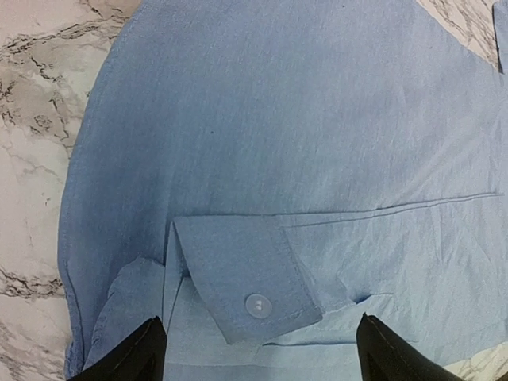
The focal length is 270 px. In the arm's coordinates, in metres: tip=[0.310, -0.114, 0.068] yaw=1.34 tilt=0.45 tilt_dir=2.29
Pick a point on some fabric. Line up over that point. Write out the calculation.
Fabric: at (297, 154)
Where the gripper would land: (244, 301)
Offset right in the picture ≈ 0.040 m
Offset up in the picture ≈ 0.073 m
Picture right, in the arm's axes = (cos(yaw), sin(yaw)) = (cos(1.34), sin(1.34)) = (0.229, 0.973)
Picture up, in the arm's axes = (-sin(yaw), cos(yaw)) = (-0.973, 0.229)
Move = offset right * picture right + offset up * picture up = 0.040 * (0.229, 0.973) + 0.073 * (-0.973, 0.229) = (-0.062, 0.056) m
Target = tip + move = (0.310, -0.114) + (-0.062, 0.056) = (0.248, -0.058) m
Distance to move = sqrt((-0.062)^2 + 0.056^2) = 0.084 m
Already lined up (within 0.02 m)? 0.084 >= 0.02, so no
